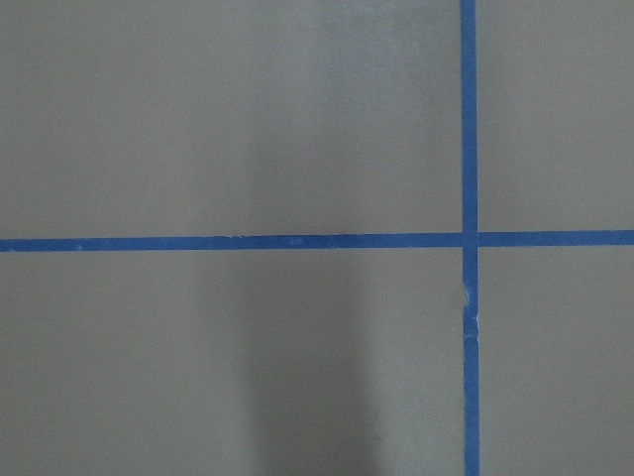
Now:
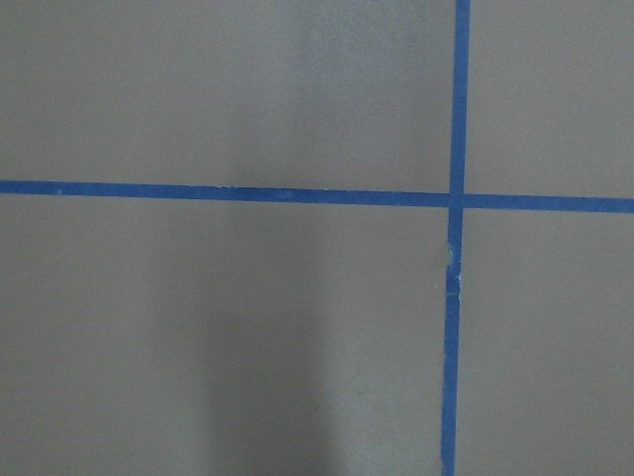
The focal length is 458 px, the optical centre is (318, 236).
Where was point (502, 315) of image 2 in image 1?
[524, 356]
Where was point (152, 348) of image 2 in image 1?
[174, 397]
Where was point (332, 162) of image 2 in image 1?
[341, 206]
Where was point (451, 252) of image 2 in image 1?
[467, 293]
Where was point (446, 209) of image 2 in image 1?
[460, 249]
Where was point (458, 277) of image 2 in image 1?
[475, 318]
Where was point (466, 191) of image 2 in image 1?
[480, 230]
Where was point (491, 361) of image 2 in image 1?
[514, 403]
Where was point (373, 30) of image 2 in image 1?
[377, 70]
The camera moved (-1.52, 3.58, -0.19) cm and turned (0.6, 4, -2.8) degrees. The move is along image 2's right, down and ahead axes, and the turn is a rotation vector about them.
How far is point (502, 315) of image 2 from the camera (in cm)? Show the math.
Match in image 1: (524, 356)
Lens distortion: small
With the camera's turn undone = (524, 356) rotated by (-0.6, -4, 2.8) degrees = (481, 367)
Shift in y = 367 - 315 = 52 px
Pixels from centre = 367 - 236 = 131 px
Depth = (focal length * move down - pixels from centre * move ahead) / shift = (458 * 3.58 - 131 * (-0.19)) / 52 = (1639.64 - (-24.89)) / 52 = 1664.53 / 52 = 32.0 cm
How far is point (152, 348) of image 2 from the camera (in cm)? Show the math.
Match in image 1: (174, 397)
Lens distortion: small
With the camera's turn undone = (174, 397) rotated by (-0.6, -4, 2.8) degrees = (129, 398)
Shift in y = 398 - 348 = 50 px
Pixels from centre = 398 - 236 = 162 px
Depth = (focal length * move down - pixels from centre * move ahead) / shift = (458 * 3.58 - 162 * (-0.19)) / 50 = (1639.64 - (-30.78)) / 50 = 1670.42 / 50 = 33.4 cm
